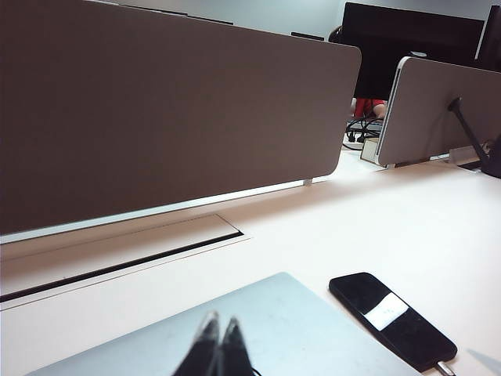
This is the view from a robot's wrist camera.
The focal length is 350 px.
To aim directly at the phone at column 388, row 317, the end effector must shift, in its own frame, down.
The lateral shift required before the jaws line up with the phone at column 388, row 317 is 18 cm to the right.
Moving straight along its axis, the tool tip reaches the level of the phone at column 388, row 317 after 26 cm.
